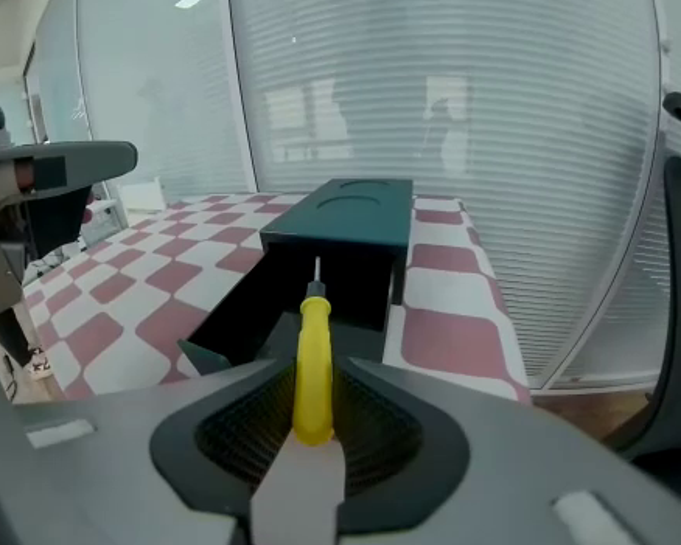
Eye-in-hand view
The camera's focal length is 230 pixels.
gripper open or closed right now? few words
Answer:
closed on an object
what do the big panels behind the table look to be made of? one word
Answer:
Glass
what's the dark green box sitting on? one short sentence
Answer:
The dark green box is on a table with a pink and white checked cover.
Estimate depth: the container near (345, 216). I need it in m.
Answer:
0.246
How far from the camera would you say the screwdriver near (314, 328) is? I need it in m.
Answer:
0.120
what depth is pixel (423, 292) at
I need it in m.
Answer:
0.240
